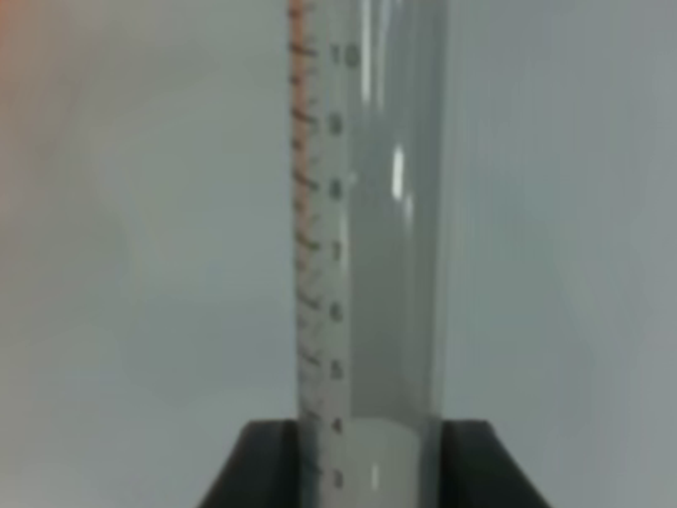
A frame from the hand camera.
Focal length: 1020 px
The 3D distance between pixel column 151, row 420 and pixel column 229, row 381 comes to 1.1 inches.
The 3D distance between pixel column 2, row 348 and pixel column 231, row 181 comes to 3.6 inches.
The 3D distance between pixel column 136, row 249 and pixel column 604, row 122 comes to 6.7 inches.
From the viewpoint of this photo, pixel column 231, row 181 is 13.6 inches away.
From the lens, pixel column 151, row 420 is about 12.7 inches away.
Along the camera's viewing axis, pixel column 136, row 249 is 13.3 inches out.
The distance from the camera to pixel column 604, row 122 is 14.3 inches.
